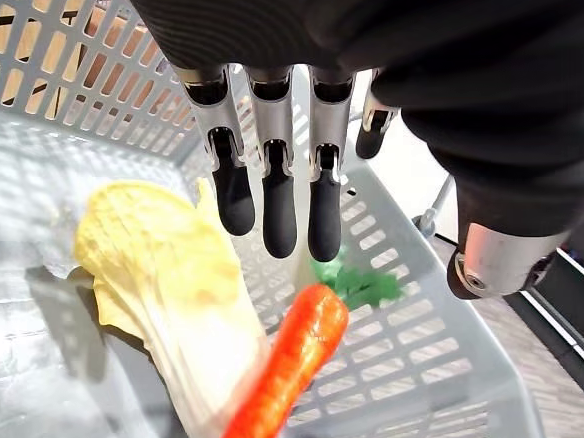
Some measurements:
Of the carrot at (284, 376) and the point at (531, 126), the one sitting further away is the carrot at (284, 376).
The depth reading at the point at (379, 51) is 54 mm.
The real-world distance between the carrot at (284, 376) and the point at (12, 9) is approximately 291 mm.
